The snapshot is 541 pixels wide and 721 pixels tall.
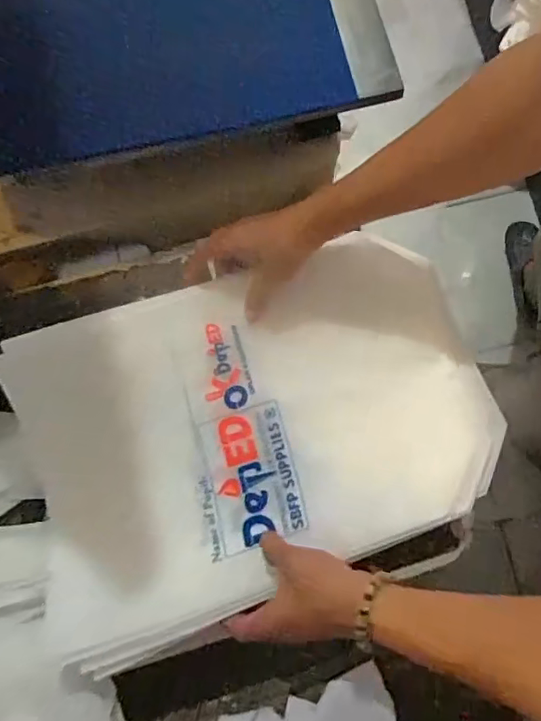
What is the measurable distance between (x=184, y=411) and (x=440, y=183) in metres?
0.347

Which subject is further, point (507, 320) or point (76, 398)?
point (507, 320)

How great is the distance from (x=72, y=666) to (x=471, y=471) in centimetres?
38.2

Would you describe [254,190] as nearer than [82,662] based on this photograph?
No

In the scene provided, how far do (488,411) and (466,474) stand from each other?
0.070 m

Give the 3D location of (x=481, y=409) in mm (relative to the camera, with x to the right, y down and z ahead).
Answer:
(220, 50, 526)

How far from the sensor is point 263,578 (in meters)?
0.528

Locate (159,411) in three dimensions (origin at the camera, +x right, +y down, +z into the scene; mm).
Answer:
(-108, 47, 582)

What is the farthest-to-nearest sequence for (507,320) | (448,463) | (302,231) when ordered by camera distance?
(507,320) > (448,463) > (302,231)

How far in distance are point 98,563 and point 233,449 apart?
152 mm

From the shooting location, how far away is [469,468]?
509 millimetres

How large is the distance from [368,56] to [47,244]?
1.355ft

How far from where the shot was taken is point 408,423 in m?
0.528

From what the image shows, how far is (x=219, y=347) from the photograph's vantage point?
569mm

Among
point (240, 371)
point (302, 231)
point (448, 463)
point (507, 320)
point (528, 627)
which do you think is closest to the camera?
point (528, 627)

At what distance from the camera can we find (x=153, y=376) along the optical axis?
22.79 inches

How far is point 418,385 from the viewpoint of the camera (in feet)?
1.752

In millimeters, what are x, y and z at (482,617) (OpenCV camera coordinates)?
(159, 185, 398)

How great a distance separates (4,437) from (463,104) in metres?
0.520

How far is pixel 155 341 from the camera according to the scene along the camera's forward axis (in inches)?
22.49

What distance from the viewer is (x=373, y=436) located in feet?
1.742

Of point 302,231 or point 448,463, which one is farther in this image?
point 448,463

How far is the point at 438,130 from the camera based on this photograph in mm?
362
